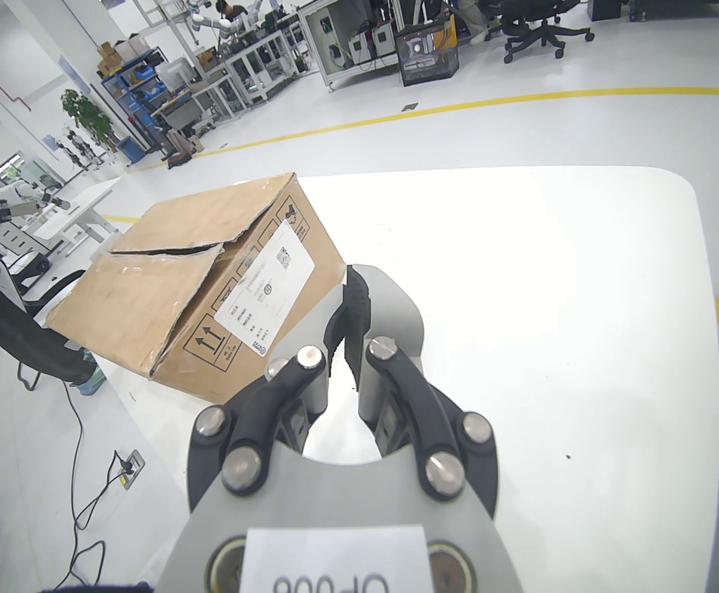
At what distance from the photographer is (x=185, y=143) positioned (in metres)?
3.93

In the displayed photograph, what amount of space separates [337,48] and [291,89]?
157.8 centimetres

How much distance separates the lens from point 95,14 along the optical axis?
3.47 metres

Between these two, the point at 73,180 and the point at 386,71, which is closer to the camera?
the point at 386,71

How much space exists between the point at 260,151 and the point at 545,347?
328.5 cm

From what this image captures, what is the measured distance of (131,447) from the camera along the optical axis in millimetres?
1109

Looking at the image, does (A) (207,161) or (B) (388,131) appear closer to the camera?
(B) (388,131)

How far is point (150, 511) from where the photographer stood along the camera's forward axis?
90.4 centimetres

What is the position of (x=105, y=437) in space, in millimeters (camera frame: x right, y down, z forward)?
(-1159, 730, 1200)

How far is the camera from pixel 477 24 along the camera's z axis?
8.349 feet

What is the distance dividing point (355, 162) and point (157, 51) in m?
4.84

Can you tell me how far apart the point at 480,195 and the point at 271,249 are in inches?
12.52

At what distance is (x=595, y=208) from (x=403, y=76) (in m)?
2.90

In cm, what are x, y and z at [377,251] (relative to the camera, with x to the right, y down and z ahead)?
(4.2, -5.1, 41.0)

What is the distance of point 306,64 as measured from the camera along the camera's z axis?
4.49m

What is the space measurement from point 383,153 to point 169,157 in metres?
3.88

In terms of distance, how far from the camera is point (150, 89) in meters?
4.21

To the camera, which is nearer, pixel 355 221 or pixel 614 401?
pixel 614 401

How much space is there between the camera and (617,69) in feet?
5.08

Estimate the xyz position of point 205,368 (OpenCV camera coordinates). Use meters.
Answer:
(-0.121, 0.070, 0.223)

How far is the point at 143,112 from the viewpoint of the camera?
436.1cm

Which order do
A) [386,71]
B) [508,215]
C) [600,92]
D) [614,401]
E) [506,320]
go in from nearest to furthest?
[614,401], [506,320], [508,215], [600,92], [386,71]

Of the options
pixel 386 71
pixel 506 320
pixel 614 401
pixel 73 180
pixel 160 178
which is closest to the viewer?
pixel 614 401
